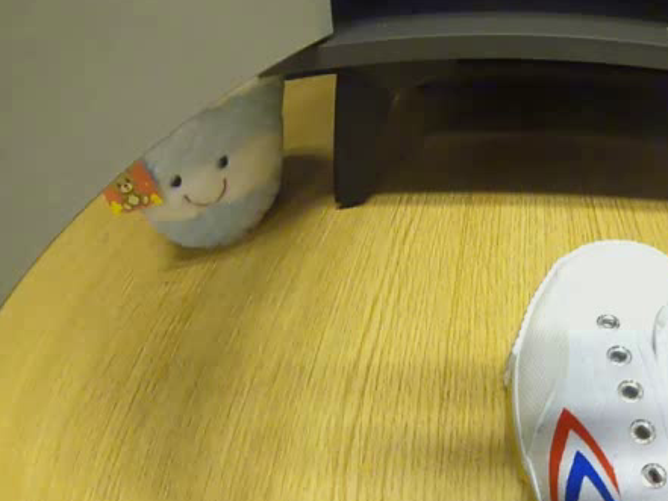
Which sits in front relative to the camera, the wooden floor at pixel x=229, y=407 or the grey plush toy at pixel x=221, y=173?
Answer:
the wooden floor
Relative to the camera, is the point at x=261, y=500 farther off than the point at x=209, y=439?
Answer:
no
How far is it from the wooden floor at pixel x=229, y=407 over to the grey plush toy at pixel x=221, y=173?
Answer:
16.6 centimeters
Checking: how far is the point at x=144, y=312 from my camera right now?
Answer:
33.0 centimeters
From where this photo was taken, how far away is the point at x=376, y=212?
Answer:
35.0 centimeters
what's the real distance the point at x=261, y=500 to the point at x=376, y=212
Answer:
22.9 centimeters
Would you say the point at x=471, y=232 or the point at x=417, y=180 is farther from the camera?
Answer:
the point at x=417, y=180
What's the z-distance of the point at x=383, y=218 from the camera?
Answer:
34.2 centimeters
